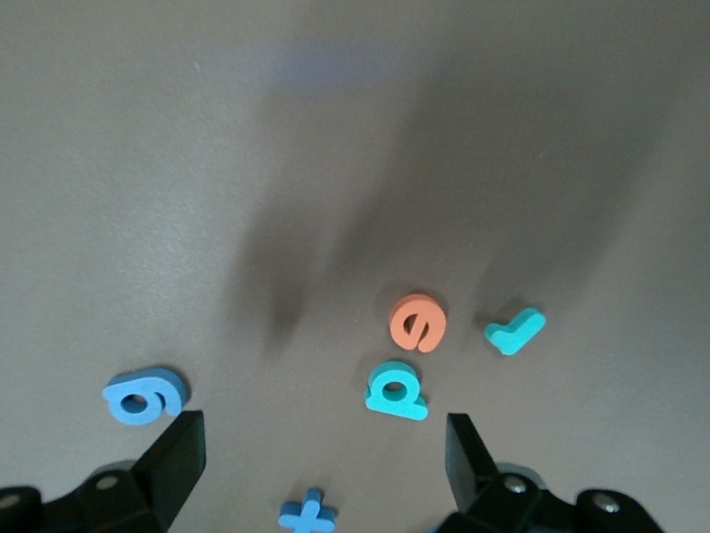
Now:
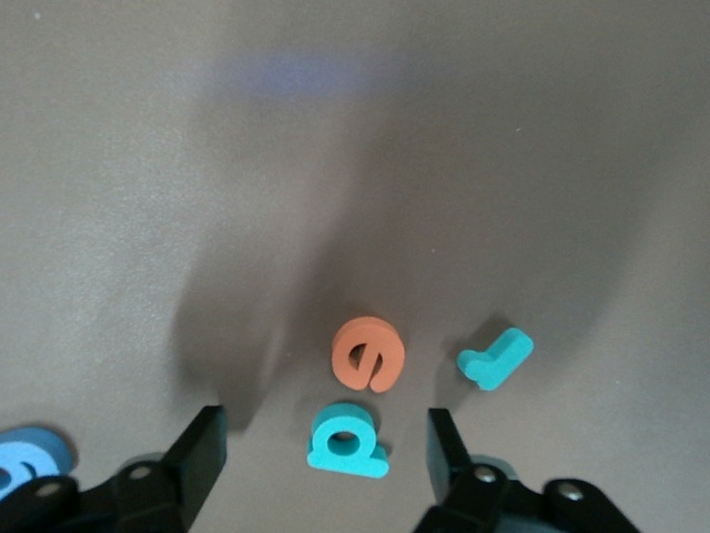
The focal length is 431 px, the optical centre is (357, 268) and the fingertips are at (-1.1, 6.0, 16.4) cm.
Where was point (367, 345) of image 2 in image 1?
[418, 316]
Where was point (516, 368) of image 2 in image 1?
[531, 338]
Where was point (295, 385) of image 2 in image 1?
[359, 345]
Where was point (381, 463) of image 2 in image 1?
[422, 408]
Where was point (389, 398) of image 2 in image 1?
[432, 357]
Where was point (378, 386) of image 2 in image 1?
[424, 348]
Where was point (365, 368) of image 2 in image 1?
[415, 333]
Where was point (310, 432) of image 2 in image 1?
[369, 381]
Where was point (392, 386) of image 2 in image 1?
[435, 348]
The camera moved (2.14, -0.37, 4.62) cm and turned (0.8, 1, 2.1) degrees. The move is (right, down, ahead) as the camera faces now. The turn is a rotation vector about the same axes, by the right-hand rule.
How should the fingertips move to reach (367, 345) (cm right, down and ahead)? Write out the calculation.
Match in image 1: (418, 316)
Lens distortion: small
With the camera's turn undone = (418, 316) rotated by (-0.8, -1, -2.1) degrees = (412, 320)
Shift in x = 412 − 367 = 45 px
Pixels from centre = 412 − 357 = 55 px
Depth = (focal length × move right − pixels from centre × move ahead) ÷ shift = (431 × 2.14 − 55 × 4.62) ÷ 45 = (922.34 − 254.1) ÷ 45 = 668.24 ÷ 45 = 14.8 cm
Right of the camera = (x − centre x) × depth ÷ focal length = (367 − 357) × 14.8 ÷ 431 = 0.3 cm
Down from the camera = (y − centre y) × depth ÷ focal length = (345 − 268) × 14.8 ÷ 431 = 2.6 cm
Offset = (right, down, depth) − fingertips = (0.3, 2.6, 14.8) − (-1.1, 6.0, 16.4) = (1.4, -3.4, -1.6) cm
Would closing now pinch that exact spot? no
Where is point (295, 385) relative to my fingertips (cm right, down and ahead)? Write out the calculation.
Match in image 1: (359, 345)
Lens distortion: small
With the camera's turn undone = (359, 345) rotated by (-0.8, -1, -2.1) degrees = (354, 351)
Shift in x = 354 − 295 = 59 px
Pixels from centre = 354 − 357 = -3 px
Depth = (focal length × move right − pixels from centre × move ahead) ÷ shift = (431 × 2.14 − (-3) × 4.62) ÷ 59 = (922.34 − (-13.86)) ÷ 59 = 936.2 ÷ 59 = 15.9 cm
Right of the camera = (x − centre x) × depth ÷ focal length = (295 − 357) × 15.9 ÷ 431 = -2.3 cm
Down from the camera = (y − centre y) × depth ÷ focal length = (385 − 268) × 15.9 ÷ 431 = 4.3 cm
Offset = (right, down, depth) − fingertips = (-2.3, 4.3, 15.9) − (-1.1, 6.0, 16.4) = (-1.2, -1.7, -0.5) cm
Would closing now pinch that exact spot? maybe
